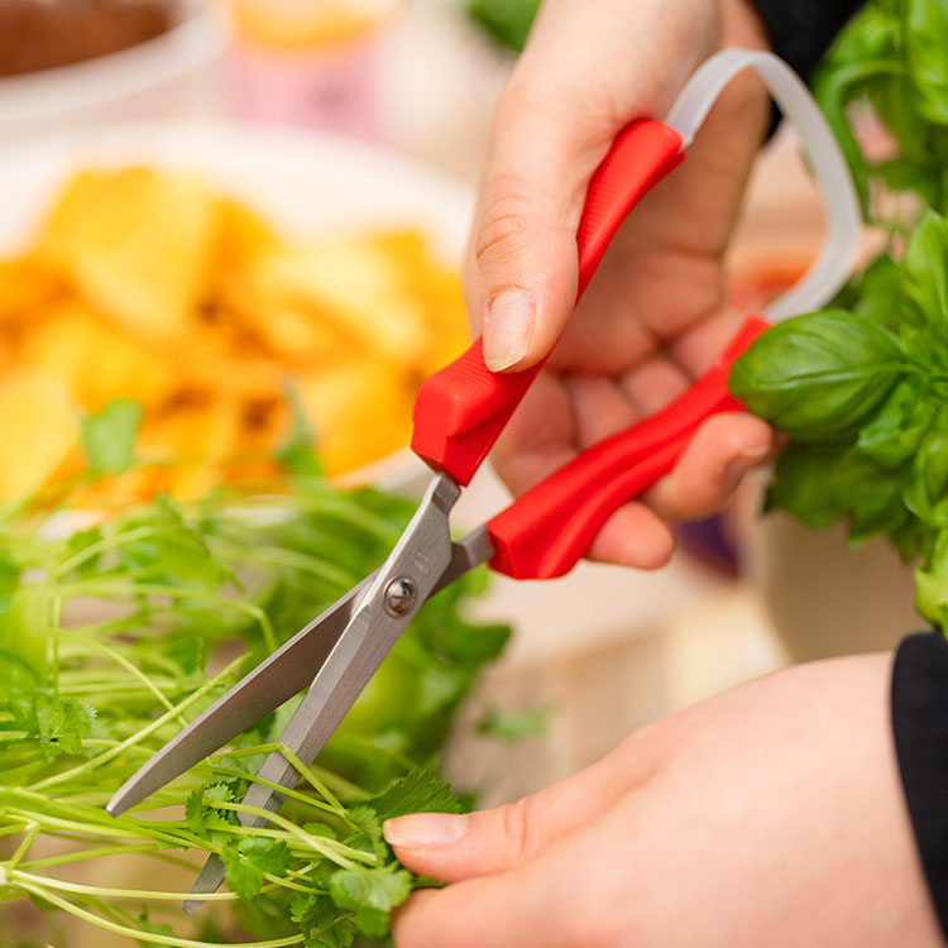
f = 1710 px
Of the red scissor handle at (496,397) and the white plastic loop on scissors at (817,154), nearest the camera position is the red scissor handle.
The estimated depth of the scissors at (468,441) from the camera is thirty-three centimetres.
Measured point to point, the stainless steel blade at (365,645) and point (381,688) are five centimetres apart.
